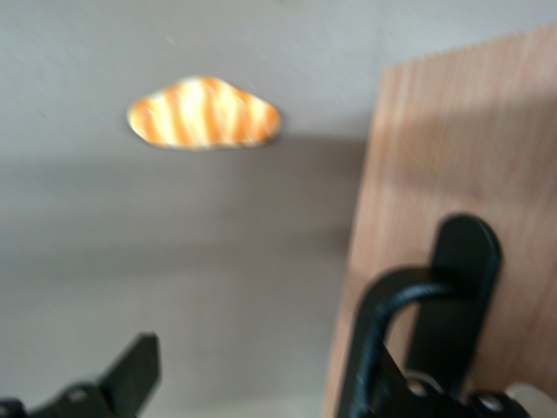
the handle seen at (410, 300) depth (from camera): 4.9 inches.
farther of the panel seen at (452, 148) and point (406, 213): Point (406, 213).
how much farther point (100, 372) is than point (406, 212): 9.0 inches.
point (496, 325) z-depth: 4.7 inches.
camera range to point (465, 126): 5.5 inches.
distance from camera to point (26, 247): 13.3 inches.
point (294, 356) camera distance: 17.1 inches.
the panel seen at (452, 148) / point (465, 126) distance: 0.4 inches.
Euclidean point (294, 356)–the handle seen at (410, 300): 13.6 inches.
